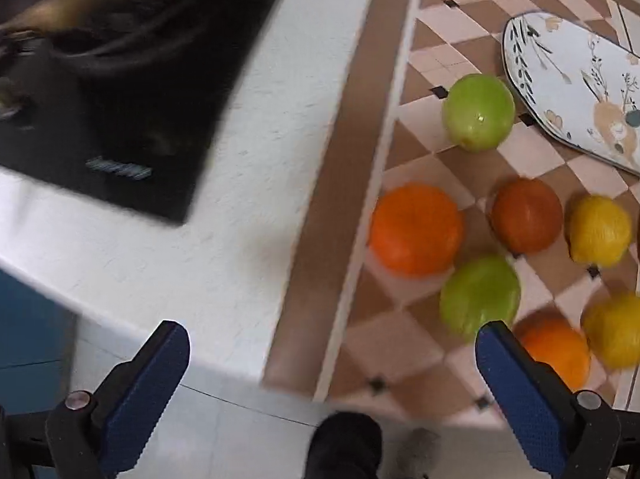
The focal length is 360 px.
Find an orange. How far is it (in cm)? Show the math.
Pixel: (414, 224)
Edge pixels: (403, 274), (429, 185)
Apparent size = sqrt((429 - 403)^2 + (274 - 185)^2) = 93 px
True size: about 5.4 cm
Distance from the camera = focal length * true size / apparent size = 360 * 5.4 / 93 = 20.9 cm
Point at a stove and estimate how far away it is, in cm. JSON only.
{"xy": [126, 136], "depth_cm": 27.1}
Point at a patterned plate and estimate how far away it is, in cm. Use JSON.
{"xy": [594, 96], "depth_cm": 25.0}
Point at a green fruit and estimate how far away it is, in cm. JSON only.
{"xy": [480, 105], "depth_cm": 21.3}
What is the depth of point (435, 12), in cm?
28.4
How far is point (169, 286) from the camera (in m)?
0.246
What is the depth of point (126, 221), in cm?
25.9
